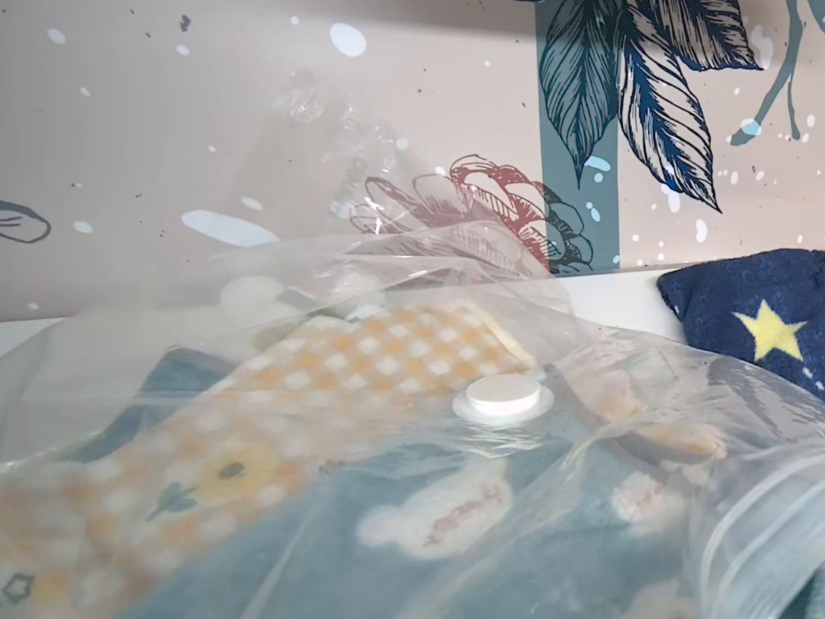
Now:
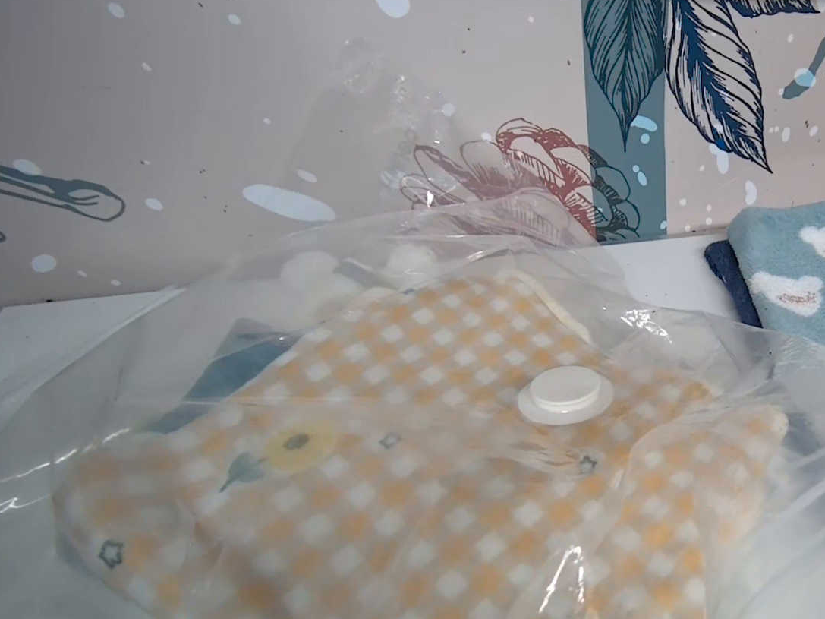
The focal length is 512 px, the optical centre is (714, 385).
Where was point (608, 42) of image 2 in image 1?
[563, 87]
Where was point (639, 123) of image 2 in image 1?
[592, 163]
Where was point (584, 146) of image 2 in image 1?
[538, 182]
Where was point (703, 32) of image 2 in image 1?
[654, 82]
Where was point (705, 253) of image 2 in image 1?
[657, 284]
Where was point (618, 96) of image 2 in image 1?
[572, 137]
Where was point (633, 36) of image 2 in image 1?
[587, 83]
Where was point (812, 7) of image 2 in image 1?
[756, 64]
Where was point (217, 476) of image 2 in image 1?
[143, 506]
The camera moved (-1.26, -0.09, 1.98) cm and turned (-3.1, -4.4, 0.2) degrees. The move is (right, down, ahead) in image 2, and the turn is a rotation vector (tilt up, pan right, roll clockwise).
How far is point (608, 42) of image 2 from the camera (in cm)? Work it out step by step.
In image 1: (563, 87)
Lens distortion: small, but non-square pixels can throw off triangulation
Estimated depth: about 49.0 cm
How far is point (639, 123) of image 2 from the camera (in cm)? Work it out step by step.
In image 1: (592, 163)
Lens distortion: small, but non-square pixels can throw off triangulation
Estimated depth: about 55.1 cm
